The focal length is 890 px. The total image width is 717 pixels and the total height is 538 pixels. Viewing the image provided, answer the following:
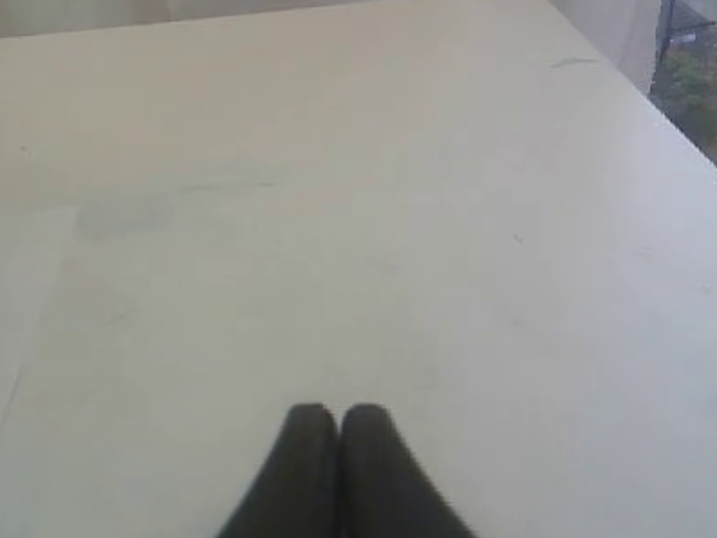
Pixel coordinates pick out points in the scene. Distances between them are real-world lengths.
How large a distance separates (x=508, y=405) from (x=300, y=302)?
0.353 ft

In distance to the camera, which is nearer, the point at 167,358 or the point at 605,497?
the point at 605,497

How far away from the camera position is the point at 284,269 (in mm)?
427

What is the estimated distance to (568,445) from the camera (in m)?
0.335

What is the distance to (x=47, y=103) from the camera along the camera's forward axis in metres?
0.586

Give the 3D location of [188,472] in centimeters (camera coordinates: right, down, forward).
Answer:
(-6.3, 7.5, 33.0)

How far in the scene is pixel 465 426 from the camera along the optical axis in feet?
1.127

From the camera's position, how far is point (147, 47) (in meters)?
0.660

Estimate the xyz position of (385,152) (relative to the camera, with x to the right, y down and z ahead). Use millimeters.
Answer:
(16, -68, 516)

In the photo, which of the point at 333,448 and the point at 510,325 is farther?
the point at 510,325

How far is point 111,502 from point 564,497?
16.0cm

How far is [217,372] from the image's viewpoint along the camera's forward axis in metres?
0.372

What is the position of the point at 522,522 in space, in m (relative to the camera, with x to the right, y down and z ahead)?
(0.055, 0.086, 0.308)

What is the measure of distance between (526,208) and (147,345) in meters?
0.204

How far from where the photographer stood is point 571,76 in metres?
0.588

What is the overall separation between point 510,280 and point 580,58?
0.257 m

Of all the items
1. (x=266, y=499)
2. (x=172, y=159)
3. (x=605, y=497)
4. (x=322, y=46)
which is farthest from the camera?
(x=322, y=46)

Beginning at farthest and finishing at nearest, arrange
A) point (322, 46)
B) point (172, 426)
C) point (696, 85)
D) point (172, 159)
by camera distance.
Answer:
point (696, 85), point (322, 46), point (172, 159), point (172, 426)

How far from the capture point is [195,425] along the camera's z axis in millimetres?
349

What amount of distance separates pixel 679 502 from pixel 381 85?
1.156 ft

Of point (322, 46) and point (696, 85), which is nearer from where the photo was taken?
point (322, 46)

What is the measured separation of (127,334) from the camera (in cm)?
39.4

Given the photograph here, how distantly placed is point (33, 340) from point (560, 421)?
0.228 meters
